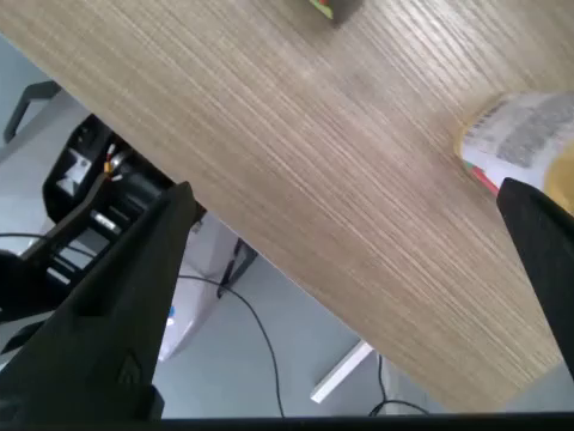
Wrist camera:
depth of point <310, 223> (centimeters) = 28.3
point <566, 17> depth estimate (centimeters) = 23.1
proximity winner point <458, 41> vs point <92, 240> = point <458, 41>
